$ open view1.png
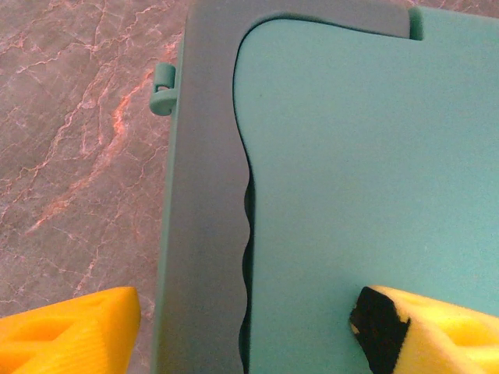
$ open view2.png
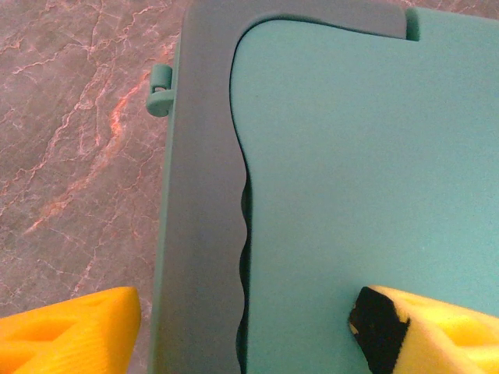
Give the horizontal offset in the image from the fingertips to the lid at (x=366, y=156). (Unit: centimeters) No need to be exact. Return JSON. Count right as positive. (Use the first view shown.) {"right_cm": 4}
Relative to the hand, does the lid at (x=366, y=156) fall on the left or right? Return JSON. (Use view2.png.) {"result": "right"}
